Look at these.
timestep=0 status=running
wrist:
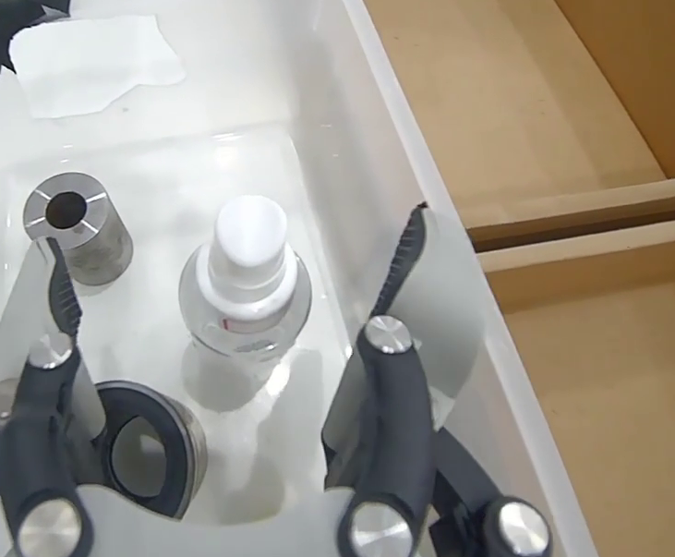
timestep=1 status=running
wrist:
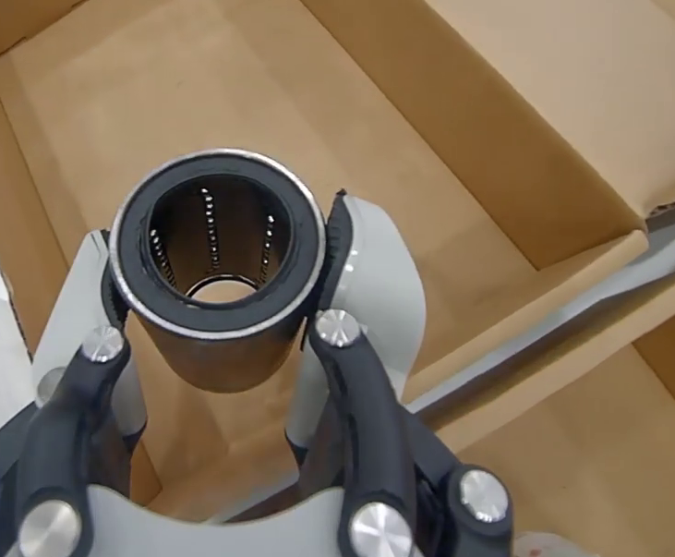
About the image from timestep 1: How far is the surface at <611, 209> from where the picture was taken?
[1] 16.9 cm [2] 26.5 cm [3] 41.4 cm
1
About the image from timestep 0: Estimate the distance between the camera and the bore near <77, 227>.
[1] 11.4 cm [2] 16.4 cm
2
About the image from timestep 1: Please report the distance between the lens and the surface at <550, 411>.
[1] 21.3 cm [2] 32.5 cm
1
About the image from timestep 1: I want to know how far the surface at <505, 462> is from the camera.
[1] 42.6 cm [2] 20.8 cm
2
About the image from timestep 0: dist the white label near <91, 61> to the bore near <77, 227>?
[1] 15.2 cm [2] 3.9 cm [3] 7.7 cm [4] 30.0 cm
3
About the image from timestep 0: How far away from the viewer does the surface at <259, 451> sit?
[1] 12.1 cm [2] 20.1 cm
2
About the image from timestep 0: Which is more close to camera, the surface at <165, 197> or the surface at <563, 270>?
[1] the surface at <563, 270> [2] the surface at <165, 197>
1
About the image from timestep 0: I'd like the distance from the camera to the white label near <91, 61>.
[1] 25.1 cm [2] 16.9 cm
2
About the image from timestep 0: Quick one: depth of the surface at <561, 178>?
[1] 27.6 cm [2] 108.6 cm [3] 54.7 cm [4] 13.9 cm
1
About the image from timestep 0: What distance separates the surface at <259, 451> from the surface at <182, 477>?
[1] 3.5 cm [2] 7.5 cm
2
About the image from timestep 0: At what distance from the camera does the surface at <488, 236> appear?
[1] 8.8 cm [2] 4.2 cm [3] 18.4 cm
3
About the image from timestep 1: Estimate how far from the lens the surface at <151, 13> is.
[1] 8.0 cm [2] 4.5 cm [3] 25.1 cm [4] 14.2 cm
3
